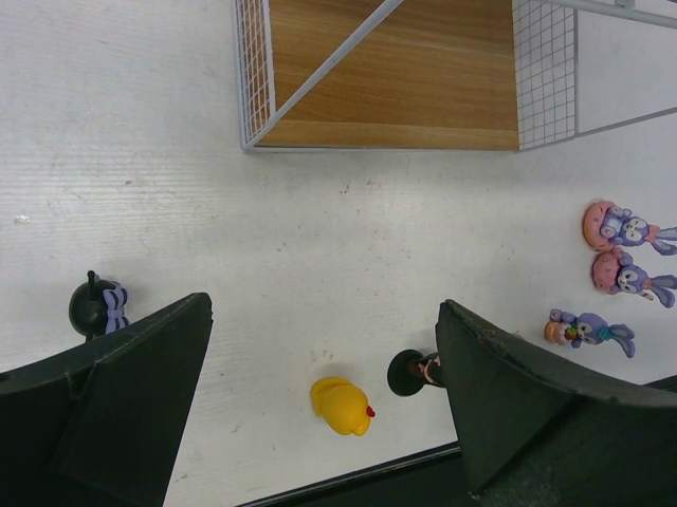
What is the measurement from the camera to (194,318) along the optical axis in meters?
0.134

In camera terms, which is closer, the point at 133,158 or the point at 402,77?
the point at 133,158

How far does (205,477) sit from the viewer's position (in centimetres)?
33.5

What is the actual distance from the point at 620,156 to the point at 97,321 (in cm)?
61.6

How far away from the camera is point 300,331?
14.37 inches

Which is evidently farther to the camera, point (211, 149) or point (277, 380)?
point (277, 380)

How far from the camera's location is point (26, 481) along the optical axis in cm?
6.6

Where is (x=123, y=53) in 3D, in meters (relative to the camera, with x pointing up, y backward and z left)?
(0.149, -0.300, 0.155)

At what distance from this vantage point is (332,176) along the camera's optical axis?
372 mm

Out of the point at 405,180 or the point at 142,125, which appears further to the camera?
the point at 405,180

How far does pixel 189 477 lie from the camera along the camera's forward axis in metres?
0.330

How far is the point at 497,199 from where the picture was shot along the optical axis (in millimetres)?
453

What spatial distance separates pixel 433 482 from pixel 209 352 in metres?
0.276

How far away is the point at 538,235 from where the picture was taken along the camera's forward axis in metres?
0.481

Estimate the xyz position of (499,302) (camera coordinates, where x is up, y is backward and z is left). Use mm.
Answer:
(-49, -460, -181)

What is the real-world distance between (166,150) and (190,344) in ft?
0.752

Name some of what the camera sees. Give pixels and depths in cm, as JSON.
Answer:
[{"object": "shelf", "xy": [397, 90], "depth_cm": 37.9}, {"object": "dark blue-purple toy", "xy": [98, 306], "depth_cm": 25.1}, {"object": "yellow doll", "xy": [341, 406], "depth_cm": 33.4}, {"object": "black doll", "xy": [407, 372], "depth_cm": 40.8}]

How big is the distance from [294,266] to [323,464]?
0.184 metres
